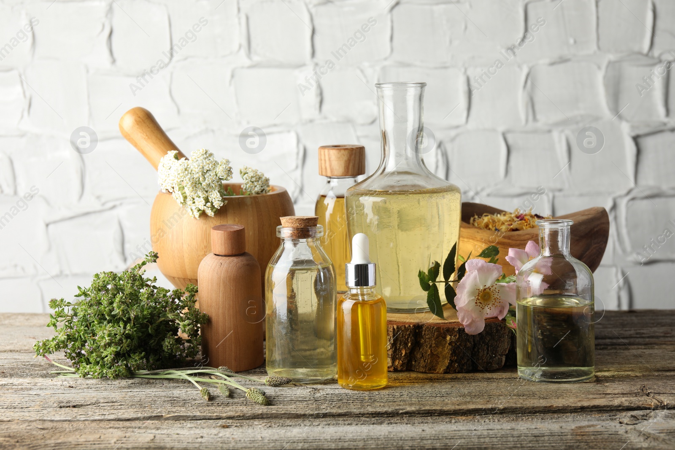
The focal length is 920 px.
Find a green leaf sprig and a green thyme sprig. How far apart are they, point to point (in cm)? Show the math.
Green leaf sprig: at (196, 378), depth ≈ 62.3 cm
Green thyme sprig: at (125, 324), depth ≈ 63.6 cm
Gap across the image ≈ 6.2 cm
Depth gap = 63.6 − 62.3 = 1.3 cm
Total distance = √(gap across the image² + depth gap²) = √(6.2² + 1.3²) = 6.3 cm
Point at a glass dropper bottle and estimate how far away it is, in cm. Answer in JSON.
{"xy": [362, 324], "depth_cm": 60.6}
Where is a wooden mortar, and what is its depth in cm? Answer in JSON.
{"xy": [190, 230], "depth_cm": 68.5}
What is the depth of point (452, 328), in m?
0.632
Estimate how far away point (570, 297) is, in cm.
61.2
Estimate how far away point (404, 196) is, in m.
0.664
